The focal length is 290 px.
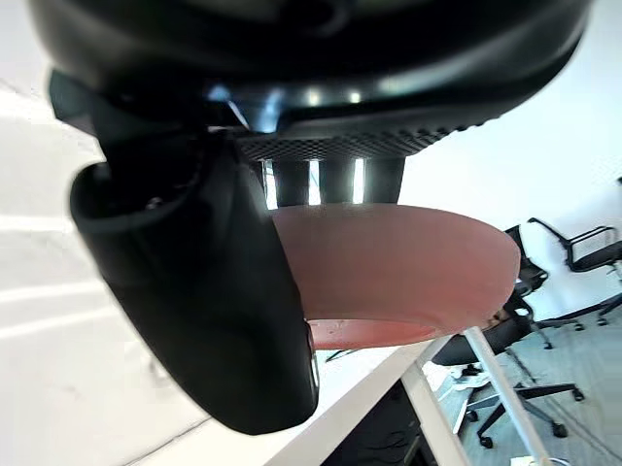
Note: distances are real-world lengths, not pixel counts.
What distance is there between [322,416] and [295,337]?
1.115 ft

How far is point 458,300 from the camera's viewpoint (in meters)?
0.089

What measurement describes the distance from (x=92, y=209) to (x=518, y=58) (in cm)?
7.2

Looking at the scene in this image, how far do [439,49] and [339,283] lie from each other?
56 millimetres

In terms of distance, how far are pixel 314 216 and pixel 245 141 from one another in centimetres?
2.8

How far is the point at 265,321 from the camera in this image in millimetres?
60

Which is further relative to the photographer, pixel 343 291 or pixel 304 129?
pixel 343 291

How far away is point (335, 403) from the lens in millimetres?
374

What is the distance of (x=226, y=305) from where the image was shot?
0.180ft

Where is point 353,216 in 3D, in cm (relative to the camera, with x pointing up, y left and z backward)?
(0.6, -1.1, -8.4)

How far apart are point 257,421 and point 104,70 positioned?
0.255ft

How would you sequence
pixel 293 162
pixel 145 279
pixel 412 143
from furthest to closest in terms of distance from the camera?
pixel 293 162, pixel 412 143, pixel 145 279

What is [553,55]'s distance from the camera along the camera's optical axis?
4.7 cm

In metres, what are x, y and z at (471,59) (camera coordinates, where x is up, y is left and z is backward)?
(0.028, -0.025, -0.046)

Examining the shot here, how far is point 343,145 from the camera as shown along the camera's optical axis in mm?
80

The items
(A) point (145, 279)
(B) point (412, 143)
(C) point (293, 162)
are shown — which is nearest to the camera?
(A) point (145, 279)

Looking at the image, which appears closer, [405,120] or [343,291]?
[405,120]

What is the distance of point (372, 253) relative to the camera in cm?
8.3

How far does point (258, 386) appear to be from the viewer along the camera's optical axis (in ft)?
0.216

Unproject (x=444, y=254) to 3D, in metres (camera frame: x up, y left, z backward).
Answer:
(-0.005, -0.038, -0.086)

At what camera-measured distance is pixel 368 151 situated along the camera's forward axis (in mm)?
84

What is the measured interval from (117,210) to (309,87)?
38mm
